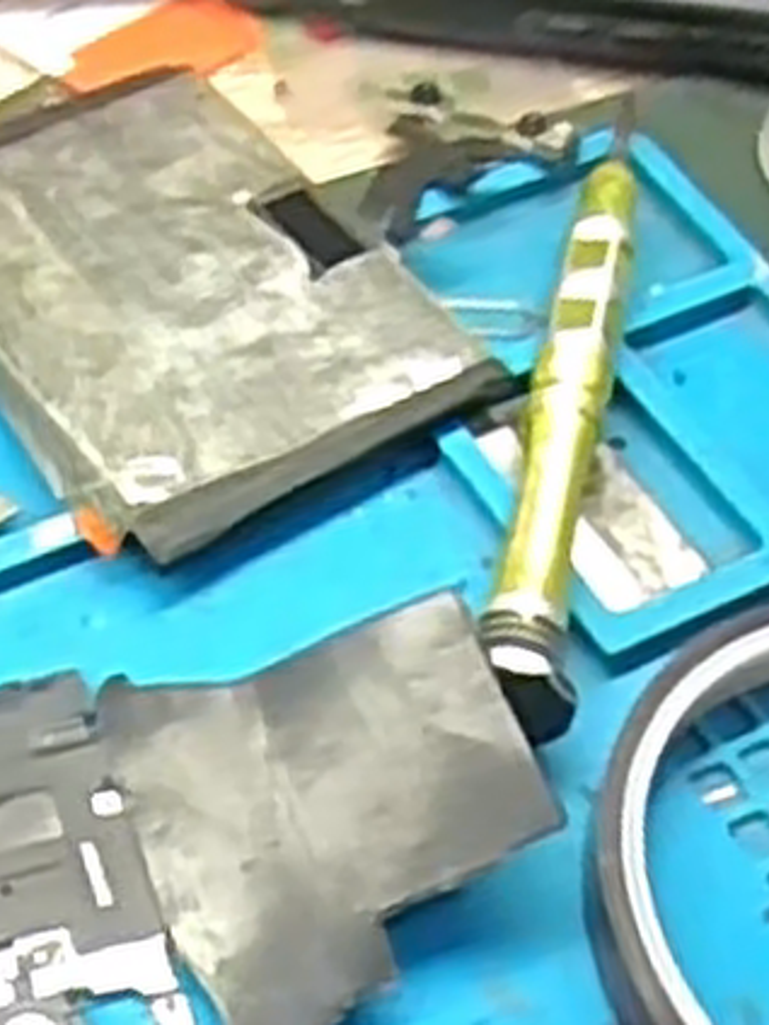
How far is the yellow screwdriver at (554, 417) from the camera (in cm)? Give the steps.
Edges: (604, 158), (528, 737)
Real size across the line of sight ~ 8.3 cm
Apparent size = sqrt((604 - 528)**2 + (737 - 158)**2) = 584 px
Focal length ~ 1820 px
Depth = focal length * real size / apparent size = 1820 * 8.3 / 584 = 25.9 cm
